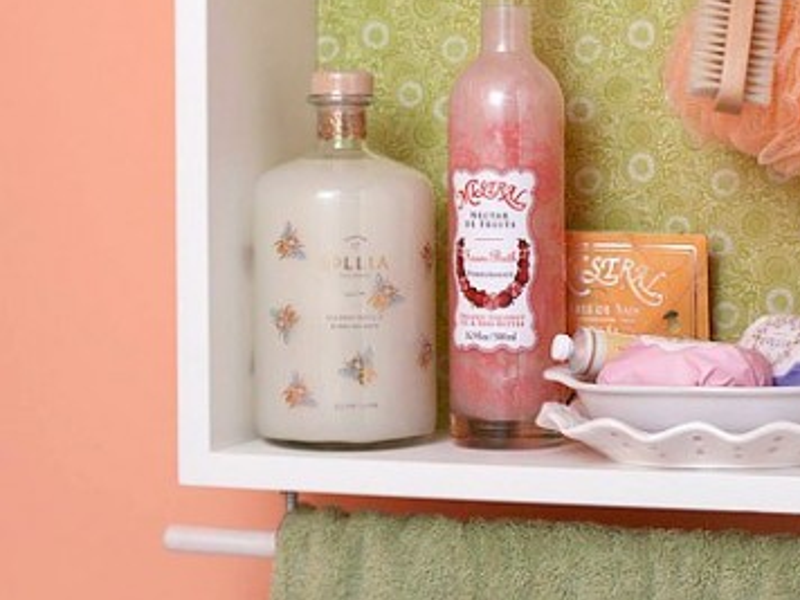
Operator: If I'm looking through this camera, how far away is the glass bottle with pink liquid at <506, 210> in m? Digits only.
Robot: 2.08
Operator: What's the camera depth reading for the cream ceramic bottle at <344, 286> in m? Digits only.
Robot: 2.08
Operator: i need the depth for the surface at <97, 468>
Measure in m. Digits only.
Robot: 2.30
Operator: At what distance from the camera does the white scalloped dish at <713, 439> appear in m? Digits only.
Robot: 2.00
